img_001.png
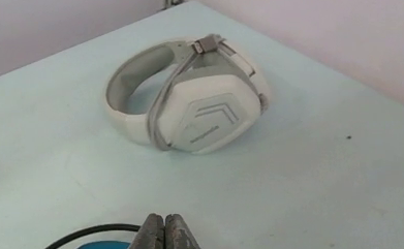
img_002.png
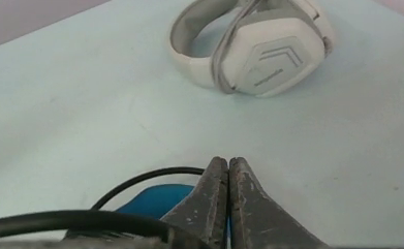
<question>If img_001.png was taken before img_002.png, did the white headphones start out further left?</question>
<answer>yes</answer>
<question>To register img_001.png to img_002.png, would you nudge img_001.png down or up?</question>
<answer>up</answer>
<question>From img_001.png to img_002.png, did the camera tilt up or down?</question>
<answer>down</answer>
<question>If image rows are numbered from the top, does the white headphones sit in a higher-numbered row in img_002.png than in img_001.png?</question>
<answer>no</answer>
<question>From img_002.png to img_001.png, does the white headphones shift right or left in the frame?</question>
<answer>left</answer>
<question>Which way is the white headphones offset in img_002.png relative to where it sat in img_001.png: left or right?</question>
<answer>right</answer>
